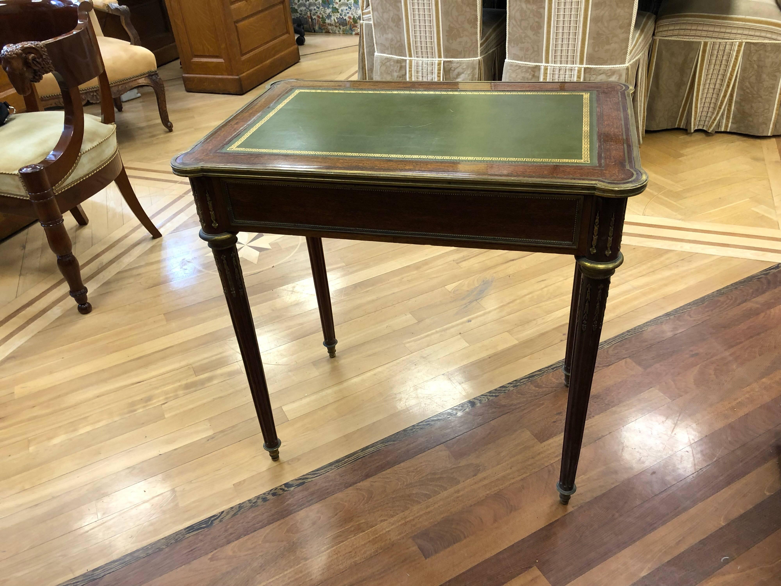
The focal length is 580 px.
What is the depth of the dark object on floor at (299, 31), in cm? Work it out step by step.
Edge pixels: (296, 16), (302, 45)
Real span ≈ 26.1 cm
Apparent span = √((302 - 296)² + (45 - 16)²) = 30 px
Depth = focal length × real span / apparent span = 580 × 26.1 / 30 = 504.6 cm
